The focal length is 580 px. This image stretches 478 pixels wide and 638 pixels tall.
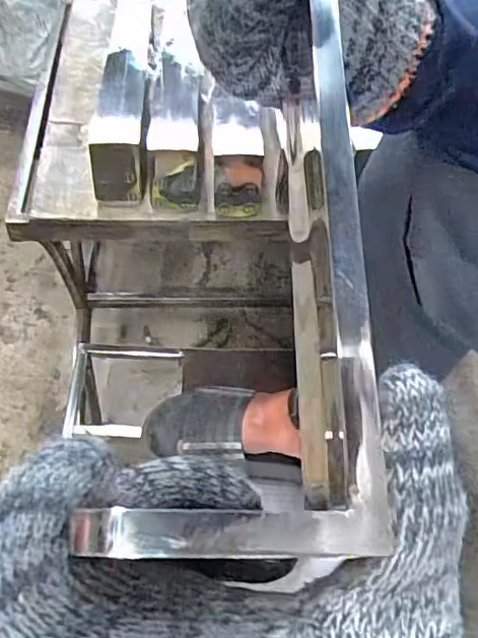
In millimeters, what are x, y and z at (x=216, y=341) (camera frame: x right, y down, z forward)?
(-46, 45, 1171)

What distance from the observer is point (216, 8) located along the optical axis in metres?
0.205

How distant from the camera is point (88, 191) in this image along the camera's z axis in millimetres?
614

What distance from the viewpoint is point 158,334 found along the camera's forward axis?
1182 millimetres

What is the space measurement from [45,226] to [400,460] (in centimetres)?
52.9

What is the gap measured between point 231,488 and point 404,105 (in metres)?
0.206

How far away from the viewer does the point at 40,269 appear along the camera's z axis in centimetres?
124.6

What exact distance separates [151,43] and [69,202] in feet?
0.940

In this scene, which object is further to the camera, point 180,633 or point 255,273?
point 255,273

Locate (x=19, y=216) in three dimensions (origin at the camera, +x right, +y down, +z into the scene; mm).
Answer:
(-234, -109, 598)

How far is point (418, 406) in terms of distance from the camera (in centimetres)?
15.4

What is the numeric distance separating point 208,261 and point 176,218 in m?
0.633

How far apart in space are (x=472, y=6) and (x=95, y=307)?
0.952 m

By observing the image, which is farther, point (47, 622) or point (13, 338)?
point (13, 338)

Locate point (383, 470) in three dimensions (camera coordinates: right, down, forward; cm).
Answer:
(3.6, 3.8, 15.0)

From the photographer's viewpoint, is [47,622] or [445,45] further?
[445,45]

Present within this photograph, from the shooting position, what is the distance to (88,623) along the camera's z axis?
12.9 cm

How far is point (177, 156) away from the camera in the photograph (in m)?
0.559

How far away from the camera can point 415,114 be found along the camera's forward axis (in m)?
0.290

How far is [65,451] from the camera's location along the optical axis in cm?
15.5

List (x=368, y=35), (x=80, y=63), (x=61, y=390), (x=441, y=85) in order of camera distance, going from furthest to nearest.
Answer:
(x=61, y=390), (x=80, y=63), (x=441, y=85), (x=368, y=35)

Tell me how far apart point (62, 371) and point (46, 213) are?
572mm

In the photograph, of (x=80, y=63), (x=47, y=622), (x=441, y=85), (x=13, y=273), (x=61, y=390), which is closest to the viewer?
(x=47, y=622)
